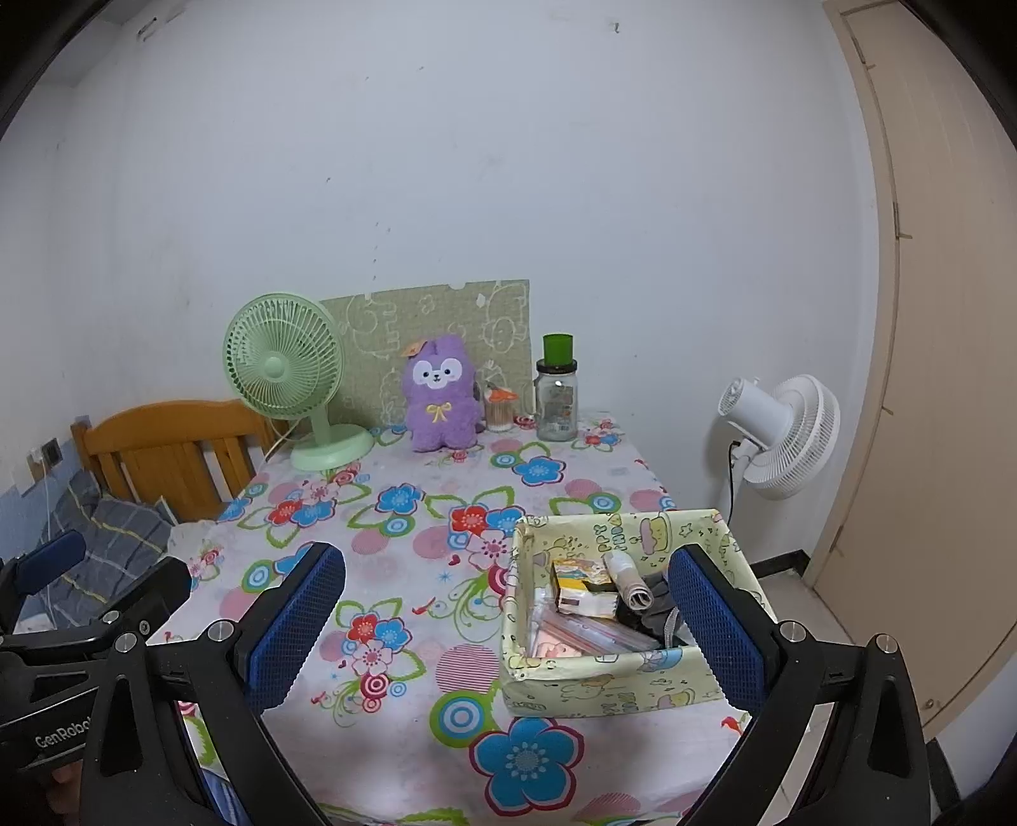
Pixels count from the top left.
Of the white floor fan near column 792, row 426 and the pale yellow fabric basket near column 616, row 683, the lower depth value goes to the pale yellow fabric basket.
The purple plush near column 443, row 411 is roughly 12.3cm across.
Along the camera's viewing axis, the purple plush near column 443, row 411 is 67.8cm out.
